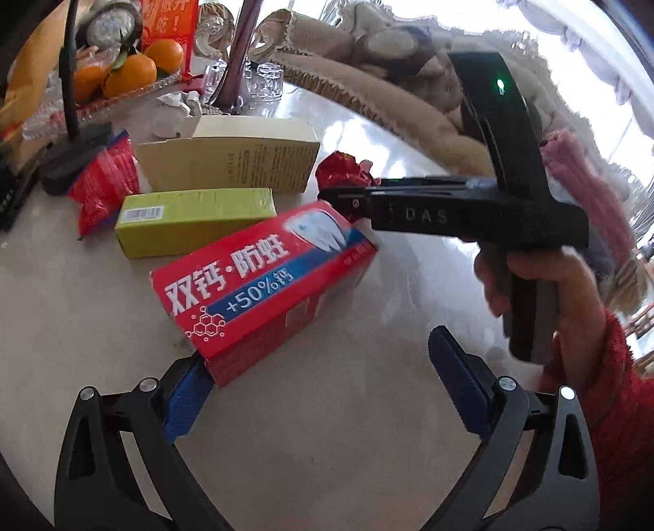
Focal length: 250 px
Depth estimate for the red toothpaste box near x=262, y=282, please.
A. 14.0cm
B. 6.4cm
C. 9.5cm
C
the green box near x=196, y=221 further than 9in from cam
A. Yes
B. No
B
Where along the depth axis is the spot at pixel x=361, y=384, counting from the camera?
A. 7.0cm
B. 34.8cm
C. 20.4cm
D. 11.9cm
D
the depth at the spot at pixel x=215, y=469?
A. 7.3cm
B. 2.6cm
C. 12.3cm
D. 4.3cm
A
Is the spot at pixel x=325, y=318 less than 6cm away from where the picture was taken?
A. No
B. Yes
A
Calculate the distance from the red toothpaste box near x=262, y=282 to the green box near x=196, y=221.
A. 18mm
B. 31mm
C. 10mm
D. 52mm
D
